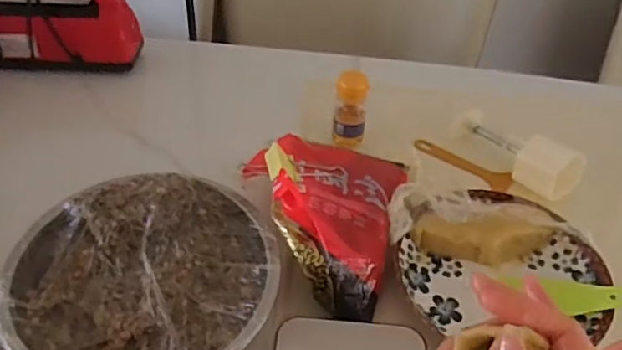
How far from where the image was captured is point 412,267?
55.0 cm

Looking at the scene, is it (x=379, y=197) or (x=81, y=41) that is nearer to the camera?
(x=379, y=197)

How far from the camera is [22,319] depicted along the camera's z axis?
446 millimetres

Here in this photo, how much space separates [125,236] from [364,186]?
8.59 inches

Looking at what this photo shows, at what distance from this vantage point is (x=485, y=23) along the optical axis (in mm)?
923

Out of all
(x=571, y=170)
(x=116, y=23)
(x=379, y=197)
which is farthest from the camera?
(x=116, y=23)

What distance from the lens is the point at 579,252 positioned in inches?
21.85

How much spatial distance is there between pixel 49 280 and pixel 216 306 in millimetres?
137

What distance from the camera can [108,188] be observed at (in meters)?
0.502

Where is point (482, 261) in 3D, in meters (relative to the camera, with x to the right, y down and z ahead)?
(0.162, 0.082, 0.551)

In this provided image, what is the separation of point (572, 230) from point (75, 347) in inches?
17.76

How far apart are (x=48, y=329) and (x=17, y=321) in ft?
0.080

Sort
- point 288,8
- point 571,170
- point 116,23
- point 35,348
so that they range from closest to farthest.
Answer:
point 35,348
point 571,170
point 116,23
point 288,8

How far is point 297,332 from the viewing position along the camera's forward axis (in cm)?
46.9

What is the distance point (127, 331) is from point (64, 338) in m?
0.052

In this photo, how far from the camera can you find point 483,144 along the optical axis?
2.257ft

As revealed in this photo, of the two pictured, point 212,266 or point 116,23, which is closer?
point 212,266

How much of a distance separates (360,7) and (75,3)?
1.500 feet

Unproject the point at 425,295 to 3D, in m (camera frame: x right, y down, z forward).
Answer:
(0.104, 0.109, 0.531)

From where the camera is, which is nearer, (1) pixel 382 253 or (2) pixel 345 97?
(1) pixel 382 253

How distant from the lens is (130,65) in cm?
75.7

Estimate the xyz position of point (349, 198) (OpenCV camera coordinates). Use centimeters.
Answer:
(3.6, 2.2, 53.5)

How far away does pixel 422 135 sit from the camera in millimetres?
701
